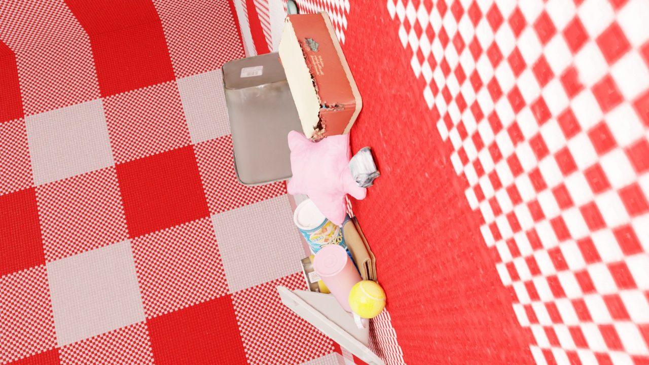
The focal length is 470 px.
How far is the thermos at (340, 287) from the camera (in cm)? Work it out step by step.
Edges: (313, 257), (364, 327)
True size across the line of sight ≈ 16.4 cm
Size in the image = √((364 - 313)² + (327 - 257)²) = 87 px
Distance = focal length × true size / size in the image = 470 × 16.4 / 87 = 88.6 cm
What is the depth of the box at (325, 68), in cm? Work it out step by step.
Edges: (300, 14), (338, 135)
True size across the line of sight ≈ 17.7 cm
Size in the image = √((338 - 300)² + (135 - 14)²) = 127 px
Distance = focal length × true size / size in the image = 470 × 17.7 / 127 = 65.5 cm
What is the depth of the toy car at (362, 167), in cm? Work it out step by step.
Edges: (357, 151), (371, 186)
True size across the line of sight ≈ 5.1 cm
Size in the image = √((371 - 357)² + (186 - 151)²) = 38 px
Distance = focal length × true size / size in the image = 470 × 5.1 / 38 = 63.1 cm
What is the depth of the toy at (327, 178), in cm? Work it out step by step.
Edges: (340, 134), (340, 226)
True size across the line of sight ≈ 15.4 cm
Size in the image = 226 - 134 = 92 px
Distance = focal length × true size / size in the image = 470 × 15.4 / 92 = 78.7 cm
